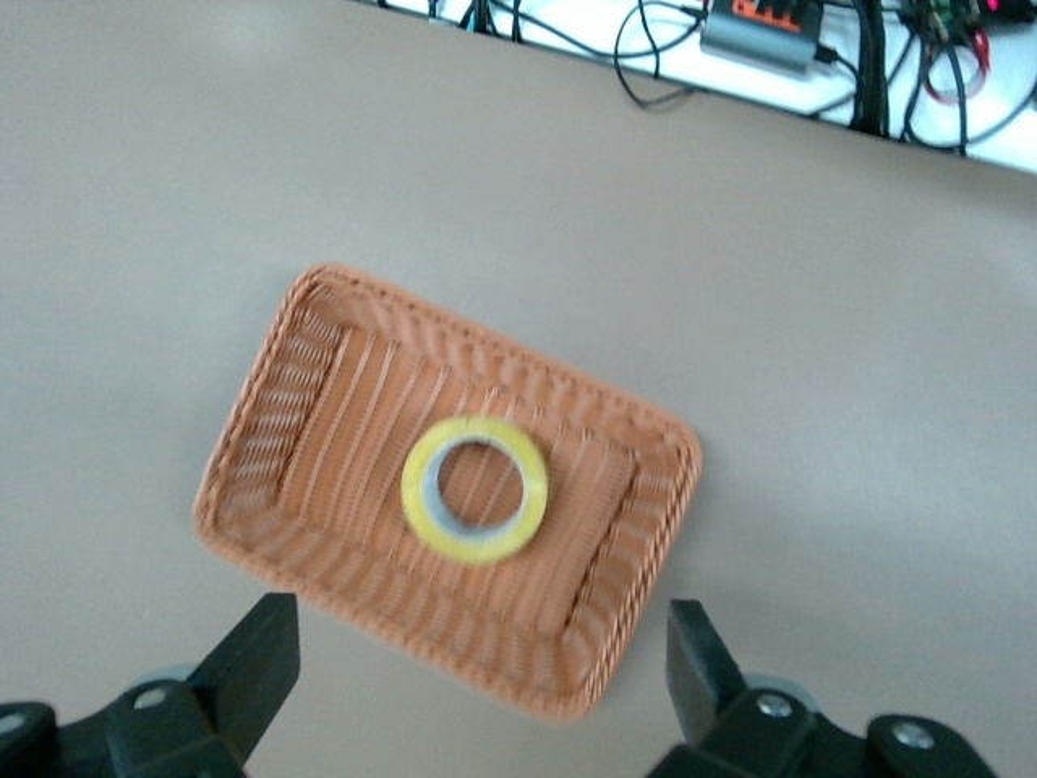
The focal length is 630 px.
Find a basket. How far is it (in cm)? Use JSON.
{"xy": [277, 422], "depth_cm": 52.1}
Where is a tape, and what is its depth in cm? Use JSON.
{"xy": [477, 490], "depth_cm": 53.5}
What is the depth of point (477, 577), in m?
0.531
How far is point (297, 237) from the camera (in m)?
0.547
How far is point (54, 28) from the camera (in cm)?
56.7
